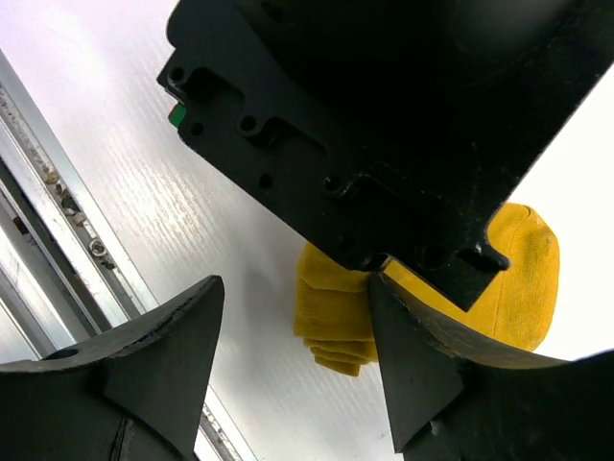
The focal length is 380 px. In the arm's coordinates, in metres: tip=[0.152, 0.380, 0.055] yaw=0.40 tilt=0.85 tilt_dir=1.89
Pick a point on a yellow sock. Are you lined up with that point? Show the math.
Yellow sock: at (331, 311)
Where the gripper would land if lowered straight down: (294, 279)
Offset right in the picture: about 0.014 m
Offset up in the picture: about -0.013 m
Picture right, in the arm's axes = (cos(yaw), sin(yaw)) = (cos(0.40), sin(0.40)) = (0.921, 0.389)
Picture up, in the arm's axes = (-sin(yaw), cos(yaw)) = (-0.389, 0.921)
Move = offset right * picture right + offset up * picture up = 0.014 * (0.921, 0.389) + (-0.013) * (-0.389, 0.921) = (0.018, -0.007) m
New position = tip + move = (0.152, 0.380) + (0.018, -0.007) = (0.170, 0.373) m
Length of the move = sqrt(0.018^2 + (-0.007)^2) = 0.019 m
Lined up (within 0.02 m)? 0.019 < 0.02, so yes
